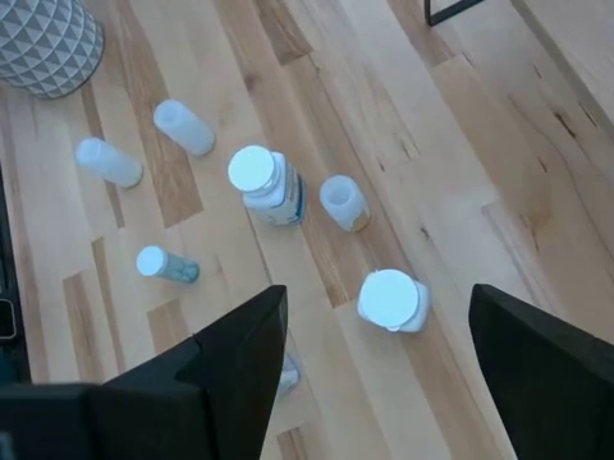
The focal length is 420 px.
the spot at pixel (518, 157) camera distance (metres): 0.354
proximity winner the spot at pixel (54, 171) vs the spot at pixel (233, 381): spot at pixel (233, 381)
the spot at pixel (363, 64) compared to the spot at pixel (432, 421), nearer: spot at pixel (432, 421)
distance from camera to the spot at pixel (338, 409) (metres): 0.348
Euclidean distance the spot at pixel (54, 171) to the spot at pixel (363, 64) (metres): 0.381
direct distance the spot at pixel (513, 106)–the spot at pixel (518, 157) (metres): 0.051
